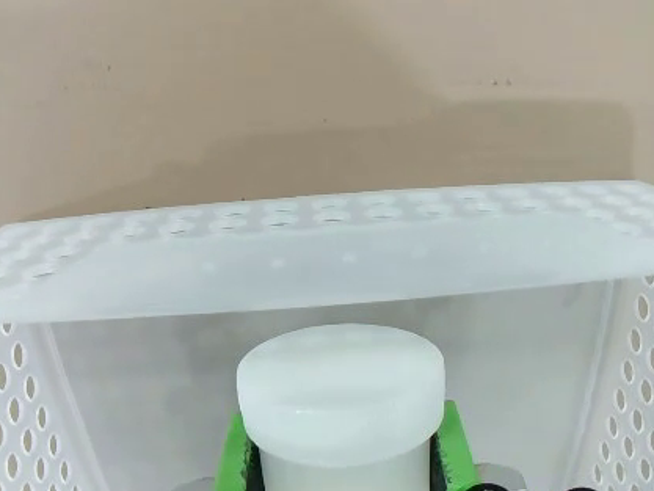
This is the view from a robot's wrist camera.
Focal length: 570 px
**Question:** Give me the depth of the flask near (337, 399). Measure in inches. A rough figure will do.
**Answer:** 5 inches.

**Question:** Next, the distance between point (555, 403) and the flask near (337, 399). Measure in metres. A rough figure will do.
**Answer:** 0.10 metres.

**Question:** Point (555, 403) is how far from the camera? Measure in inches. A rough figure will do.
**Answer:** 7 inches.

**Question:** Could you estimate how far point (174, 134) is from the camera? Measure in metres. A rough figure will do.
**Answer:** 0.15 metres.

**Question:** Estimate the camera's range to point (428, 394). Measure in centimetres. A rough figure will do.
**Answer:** 13 centimetres.

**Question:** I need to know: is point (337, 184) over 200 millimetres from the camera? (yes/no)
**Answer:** No.

